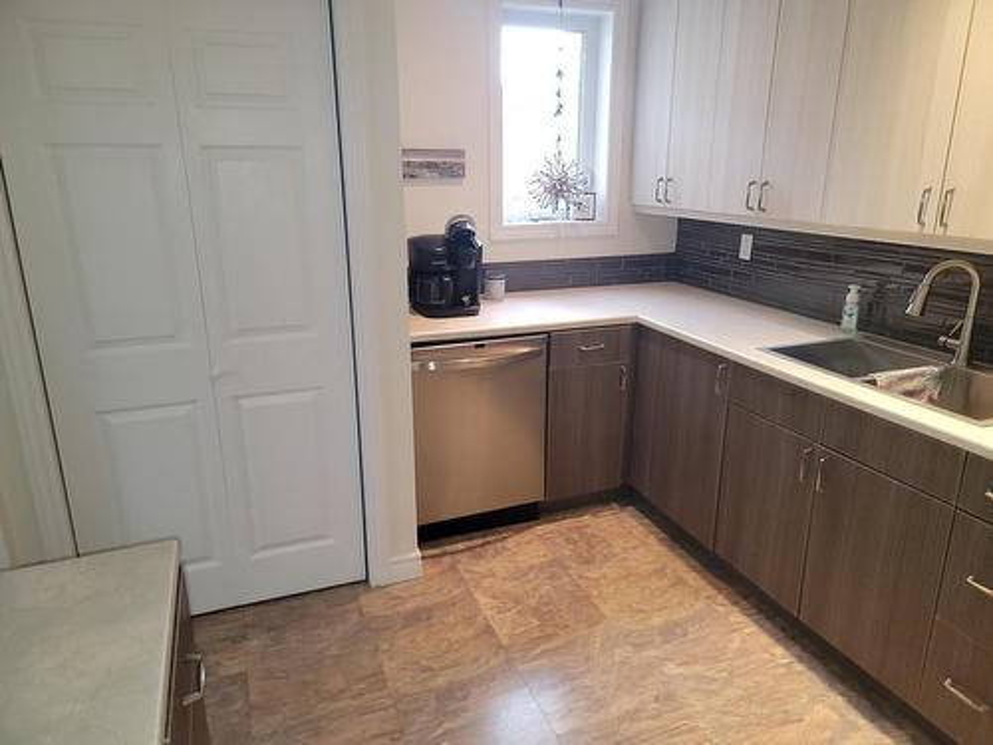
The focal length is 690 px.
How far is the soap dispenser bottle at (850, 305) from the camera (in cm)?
254.3
